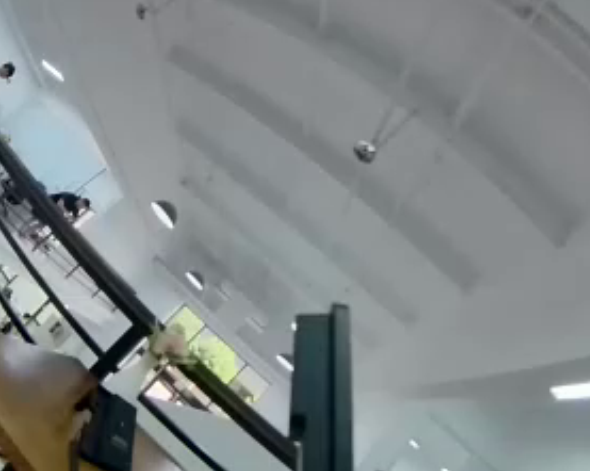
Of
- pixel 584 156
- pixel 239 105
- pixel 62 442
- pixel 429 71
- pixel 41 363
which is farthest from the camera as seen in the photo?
pixel 239 105

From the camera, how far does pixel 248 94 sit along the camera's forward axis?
481.8cm

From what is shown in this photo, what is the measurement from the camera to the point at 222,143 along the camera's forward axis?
5783mm

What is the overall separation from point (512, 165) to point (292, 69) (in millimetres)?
2723

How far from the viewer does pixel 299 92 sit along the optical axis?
419.9cm

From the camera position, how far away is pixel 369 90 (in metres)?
3.526

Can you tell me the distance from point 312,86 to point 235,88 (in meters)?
1.441

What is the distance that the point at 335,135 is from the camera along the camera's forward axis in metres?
4.231

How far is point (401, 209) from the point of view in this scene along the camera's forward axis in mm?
4128

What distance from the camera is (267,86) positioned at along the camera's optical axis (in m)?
4.473

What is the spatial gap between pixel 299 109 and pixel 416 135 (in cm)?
164.7

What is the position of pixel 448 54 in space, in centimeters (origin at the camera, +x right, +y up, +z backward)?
(131.4, 169.1, -271.7)

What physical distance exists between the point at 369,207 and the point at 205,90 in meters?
3.178

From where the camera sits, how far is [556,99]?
2.248m

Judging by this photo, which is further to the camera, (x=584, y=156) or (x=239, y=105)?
(x=239, y=105)

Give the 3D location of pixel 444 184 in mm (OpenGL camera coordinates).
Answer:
(1640, 628, -3502)

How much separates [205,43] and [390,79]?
110.78 inches

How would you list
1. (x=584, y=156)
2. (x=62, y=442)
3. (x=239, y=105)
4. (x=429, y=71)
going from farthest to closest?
(x=239, y=105) → (x=429, y=71) → (x=584, y=156) → (x=62, y=442)

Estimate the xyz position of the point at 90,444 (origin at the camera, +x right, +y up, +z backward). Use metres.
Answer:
(-0.496, -0.454, -0.575)

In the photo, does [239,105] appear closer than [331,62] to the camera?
No

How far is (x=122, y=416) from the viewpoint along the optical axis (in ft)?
2.393

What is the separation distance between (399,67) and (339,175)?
64.65 inches

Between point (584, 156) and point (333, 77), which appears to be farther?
point (333, 77)
